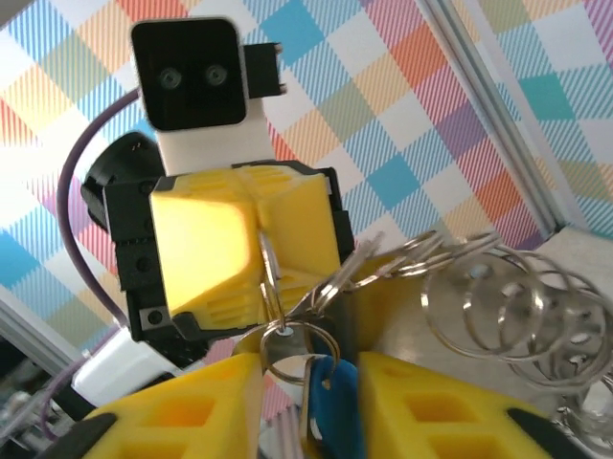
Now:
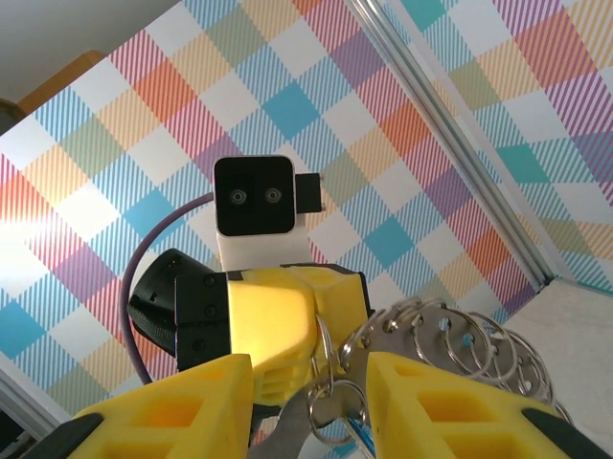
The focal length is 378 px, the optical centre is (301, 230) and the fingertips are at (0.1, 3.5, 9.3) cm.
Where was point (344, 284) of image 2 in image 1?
[300, 191]
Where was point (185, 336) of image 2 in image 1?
[125, 254]
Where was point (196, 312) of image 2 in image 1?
[136, 226]
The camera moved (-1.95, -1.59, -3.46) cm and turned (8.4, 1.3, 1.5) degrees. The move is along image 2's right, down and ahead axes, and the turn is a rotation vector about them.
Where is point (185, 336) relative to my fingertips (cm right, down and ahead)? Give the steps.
In image 1: (125, 254)
Lens distortion: small
Without the rotation = (125, 254) rotated by (-8.4, -1.3, -1.5) degrees = (112, 316)
Parallax in x = 112 - 185 = -73 px
Pixels from centre = 112 - 301 = -189 px
Depth = (focal length * move right - pixels from centre * move ahead) / parallax = (378 * (-1.95) - (-189) * (-3.46)) / (-73) = (-737.1 - 653.94) / (-73) = -1391.04 / (-73) = 19.1 cm
Right of the camera = (x - centre x) * depth / focal length = (185 - 301) * 19.1 / 378 = -5.9 cm
Down from the camera = (y - centre y) * depth / focal length = (336 - 230) * 19.1 / 378 = 5.4 cm
From the fingertips = (right, down, depth) - fingertips = (-5.9, 5.4, 19.1) - (0.1, 3.5, 9.3) = (-6.0, 1.9, 9.8) cm
Between the fingers? no
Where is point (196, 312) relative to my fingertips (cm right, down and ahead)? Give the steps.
In image 1: (136, 226)
Lens distortion: small
Without the rotation = (136, 226) rotated by (-8.4, -1.3, -1.5) degrees = (125, 287)
Parallax in x = 125 - 196 = -71 px
Pixels from centre = 125 - 301 = -176 px
Depth = (focal length * move right - pixels from centre * move ahead) / parallax = (378 * (-1.95) - (-176) * (-3.46)) / (-71) = (-737.1 - 608.96) / (-71) = -1346.06 / (-71) = 19.0 cm
Right of the camera = (x - centre x) * depth / focal length = (196 - 301) * 19.0 / 378 = -5.3 cm
Down from the camera = (y - centre y) * depth / focal length = (312 - 230) * 19.0 / 378 = 4.1 cm
From the fingertips = (right, down, depth) - fingertips = (-5.3, 4.1, 19.0) - (0.1, 3.5, 9.3) = (-5.4, 0.6, 9.7) cm
Between the fingers? no
